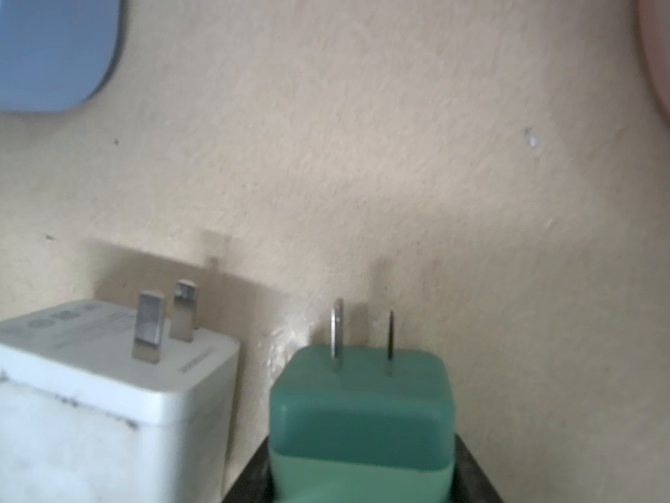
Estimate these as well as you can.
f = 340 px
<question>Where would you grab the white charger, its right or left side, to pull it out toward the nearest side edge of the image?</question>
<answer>left</answer>
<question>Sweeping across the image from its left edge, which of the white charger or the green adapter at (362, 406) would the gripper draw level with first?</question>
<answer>the white charger</answer>
